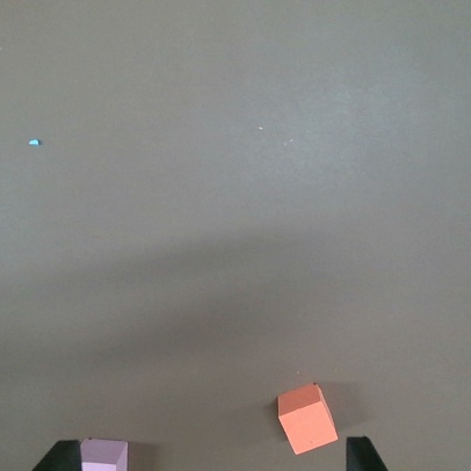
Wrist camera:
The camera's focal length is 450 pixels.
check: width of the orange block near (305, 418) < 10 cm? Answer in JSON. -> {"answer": true}
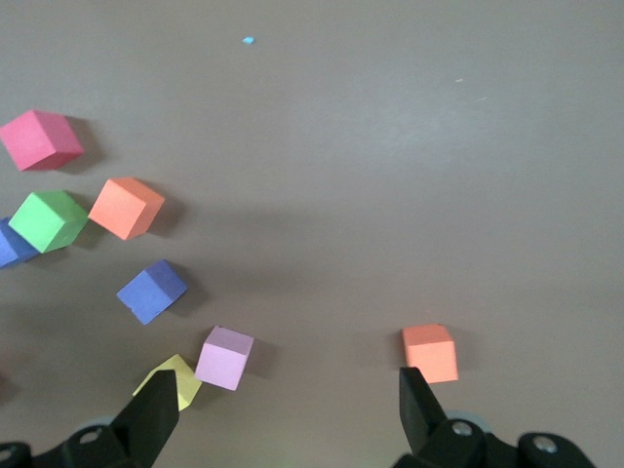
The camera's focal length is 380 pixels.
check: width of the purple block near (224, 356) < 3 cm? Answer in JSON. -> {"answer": false}
